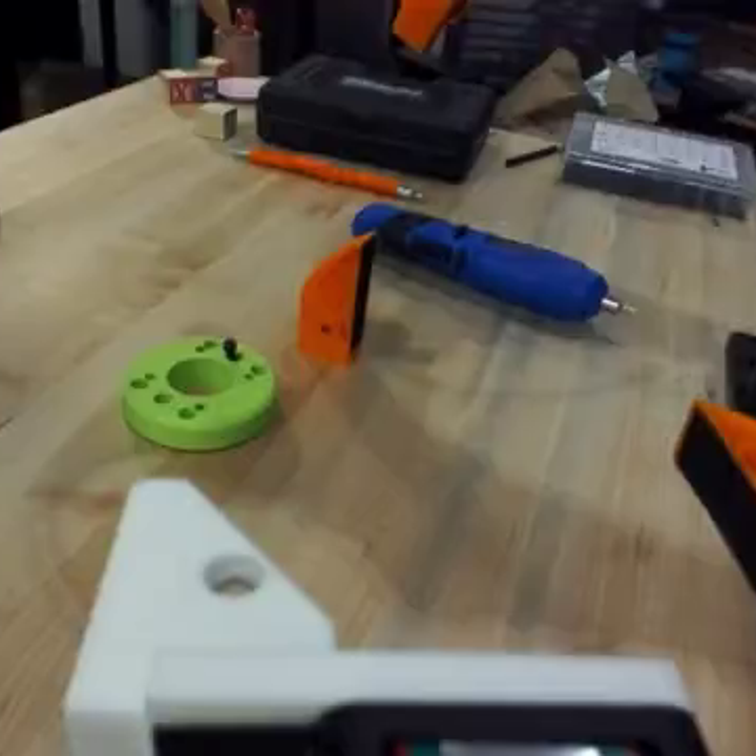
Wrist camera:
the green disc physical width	8.3 centimetres
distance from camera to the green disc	45.6 centimetres
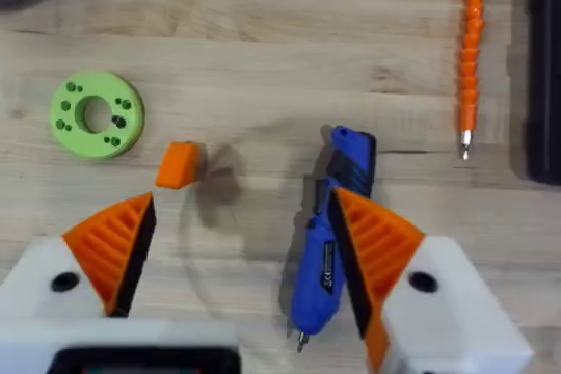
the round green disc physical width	9.0 centimetres
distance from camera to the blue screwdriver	35.7 centimetres
